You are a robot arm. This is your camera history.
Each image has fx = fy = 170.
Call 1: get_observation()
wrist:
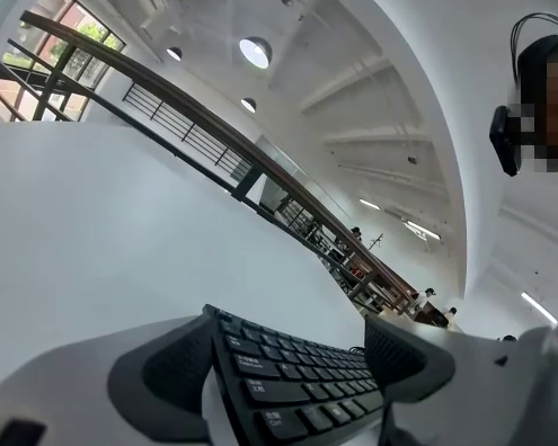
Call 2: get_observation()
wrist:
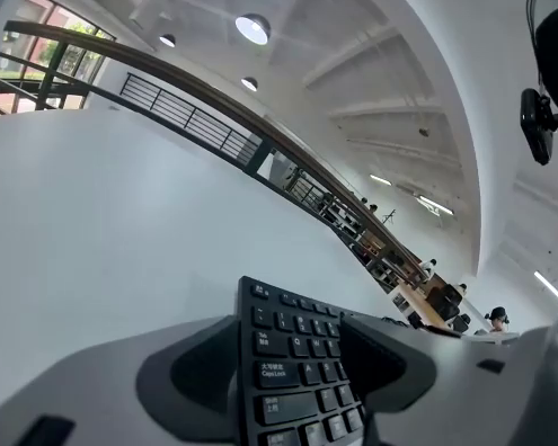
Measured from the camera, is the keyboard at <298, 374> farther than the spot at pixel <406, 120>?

No

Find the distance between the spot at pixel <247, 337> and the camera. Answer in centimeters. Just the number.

9.1

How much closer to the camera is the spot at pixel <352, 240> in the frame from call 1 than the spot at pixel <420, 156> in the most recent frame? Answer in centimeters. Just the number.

214.6

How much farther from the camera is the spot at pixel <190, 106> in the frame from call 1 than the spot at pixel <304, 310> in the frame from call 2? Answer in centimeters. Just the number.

47.1

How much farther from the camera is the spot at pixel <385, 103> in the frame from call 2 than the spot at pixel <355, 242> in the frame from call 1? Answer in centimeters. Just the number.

184.2

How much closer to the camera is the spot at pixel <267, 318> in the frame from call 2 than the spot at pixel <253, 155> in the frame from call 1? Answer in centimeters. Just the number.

63.8

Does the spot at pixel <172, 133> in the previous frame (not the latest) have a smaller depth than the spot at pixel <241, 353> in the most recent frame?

No

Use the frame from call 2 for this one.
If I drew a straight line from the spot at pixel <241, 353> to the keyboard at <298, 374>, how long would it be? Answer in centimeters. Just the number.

3.9

